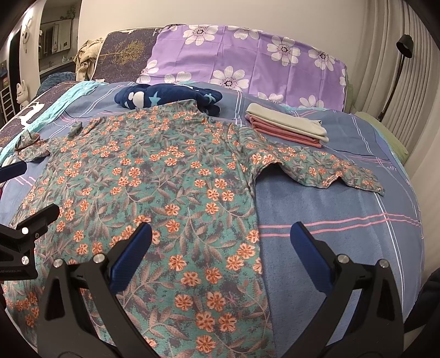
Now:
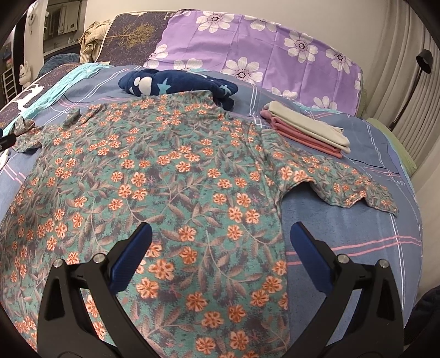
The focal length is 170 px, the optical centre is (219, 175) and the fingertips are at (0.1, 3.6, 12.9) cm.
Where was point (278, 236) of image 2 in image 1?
[250, 210]
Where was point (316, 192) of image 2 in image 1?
[287, 173]
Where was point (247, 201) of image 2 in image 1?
[223, 184]
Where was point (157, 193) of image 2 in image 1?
[149, 181]
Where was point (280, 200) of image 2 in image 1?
[253, 183]
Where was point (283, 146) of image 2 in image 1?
[257, 139]
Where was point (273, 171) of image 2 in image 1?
[246, 159]
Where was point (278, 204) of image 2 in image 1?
[251, 185]
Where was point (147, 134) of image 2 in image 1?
[141, 139]
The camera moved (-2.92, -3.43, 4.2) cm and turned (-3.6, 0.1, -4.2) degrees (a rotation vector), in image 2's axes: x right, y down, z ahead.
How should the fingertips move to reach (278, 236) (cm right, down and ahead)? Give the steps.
In image 1: (250, 210)
Lens distortion: too large to triangulate
Estimated depth ≈ 17.5 cm
Right of the camera ≈ 6.6 cm
Down from the camera ≈ 6.9 cm
Offset = (right, down, depth) − fingertips = (6.6, 6.9, 17.5) − (0.1, 3.6, 12.9) = (6.5, 3.3, 4.6) cm
Between the fingers? no
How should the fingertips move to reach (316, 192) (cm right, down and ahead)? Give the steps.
In image 1: (287, 173)
Lens distortion: too large to triangulate
Estimated depth ≈ 20.9 cm
Right of the camera ≈ 13.6 cm
Down from the camera ≈ 2.4 cm
Offset = (right, down, depth) − fingertips = (13.6, 2.4, 20.9) − (0.1, 3.6, 12.9) = (13.5, -1.2, 8.0) cm
Between the fingers? no
